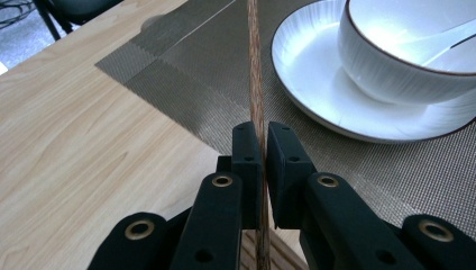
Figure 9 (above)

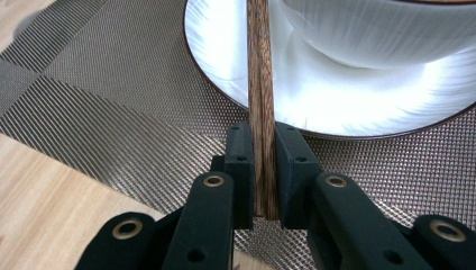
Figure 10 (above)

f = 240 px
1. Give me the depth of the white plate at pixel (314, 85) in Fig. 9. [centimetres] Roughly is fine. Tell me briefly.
Roughly 23 cm.
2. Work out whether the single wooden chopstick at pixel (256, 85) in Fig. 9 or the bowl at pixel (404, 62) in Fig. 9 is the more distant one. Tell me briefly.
It's the bowl.
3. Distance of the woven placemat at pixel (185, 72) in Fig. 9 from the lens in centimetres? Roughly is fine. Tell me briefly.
Close to 26 cm.
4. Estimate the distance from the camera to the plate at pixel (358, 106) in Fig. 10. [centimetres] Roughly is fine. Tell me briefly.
That's 14 cm.
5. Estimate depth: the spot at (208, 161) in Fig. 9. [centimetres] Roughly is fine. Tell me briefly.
The depth is 20 cm.
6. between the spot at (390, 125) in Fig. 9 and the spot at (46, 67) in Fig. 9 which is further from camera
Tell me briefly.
the spot at (46, 67) in Fig. 9
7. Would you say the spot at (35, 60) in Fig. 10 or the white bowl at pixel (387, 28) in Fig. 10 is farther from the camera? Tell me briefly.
I think the spot at (35, 60) in Fig. 10.
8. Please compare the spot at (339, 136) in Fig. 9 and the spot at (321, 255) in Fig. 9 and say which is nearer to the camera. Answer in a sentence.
The spot at (321, 255) in Fig. 9 is closer to the camera.
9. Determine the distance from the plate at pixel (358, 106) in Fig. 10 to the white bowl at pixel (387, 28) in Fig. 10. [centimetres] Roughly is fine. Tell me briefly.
I get 5 cm.
